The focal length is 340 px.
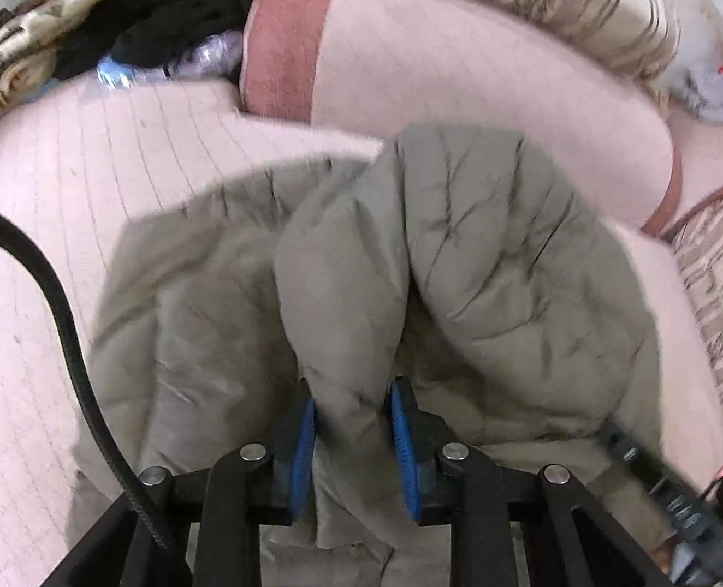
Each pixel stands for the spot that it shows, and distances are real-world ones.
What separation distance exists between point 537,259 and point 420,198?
8.1 centimetres

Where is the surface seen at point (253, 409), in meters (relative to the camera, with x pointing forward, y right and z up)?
(0.122, -0.043, -0.046)

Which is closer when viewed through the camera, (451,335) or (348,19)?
(451,335)

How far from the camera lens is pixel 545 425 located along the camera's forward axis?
138 mm

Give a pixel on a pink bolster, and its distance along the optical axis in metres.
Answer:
(468, 94), 0.349 metres

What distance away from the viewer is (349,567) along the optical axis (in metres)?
0.139

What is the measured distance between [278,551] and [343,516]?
62mm

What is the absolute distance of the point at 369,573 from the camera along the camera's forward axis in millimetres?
139

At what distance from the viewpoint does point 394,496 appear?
11.7 cm

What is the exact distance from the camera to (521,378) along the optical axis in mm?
135

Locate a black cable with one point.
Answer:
(58, 317)

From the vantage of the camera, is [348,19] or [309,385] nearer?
[309,385]

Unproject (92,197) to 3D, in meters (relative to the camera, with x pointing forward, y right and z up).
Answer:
(0.240, -0.262, 0.096)

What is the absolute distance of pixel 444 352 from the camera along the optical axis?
146mm

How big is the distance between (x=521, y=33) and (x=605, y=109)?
0.174 m

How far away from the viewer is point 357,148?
379 mm

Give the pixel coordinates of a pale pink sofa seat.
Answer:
(2,299)

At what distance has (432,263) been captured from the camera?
0.134m

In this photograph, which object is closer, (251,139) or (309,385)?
(309,385)

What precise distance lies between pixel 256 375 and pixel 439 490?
9.0 centimetres

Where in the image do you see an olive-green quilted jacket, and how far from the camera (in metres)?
[496,262], 0.144 metres
